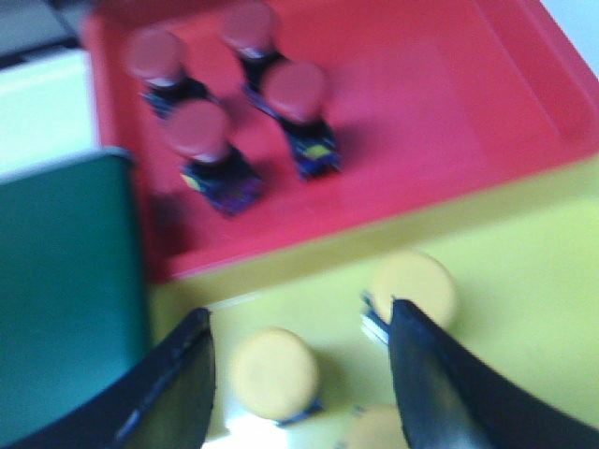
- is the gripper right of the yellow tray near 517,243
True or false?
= false
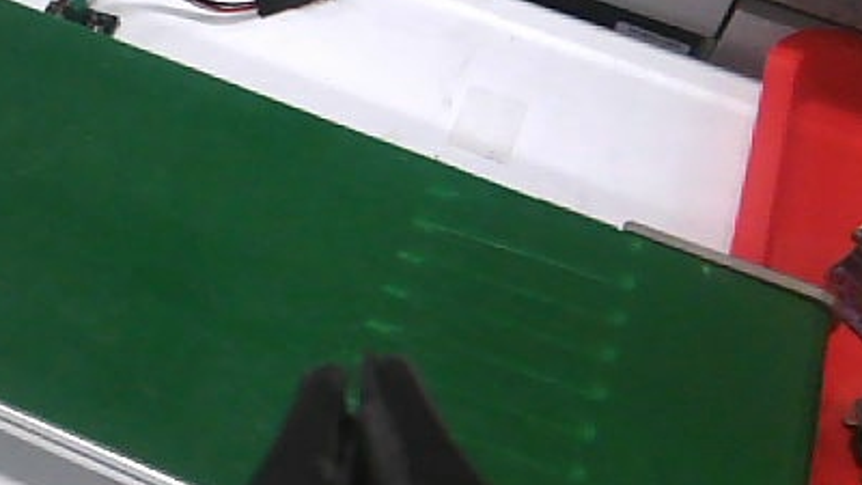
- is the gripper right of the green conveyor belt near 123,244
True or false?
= true
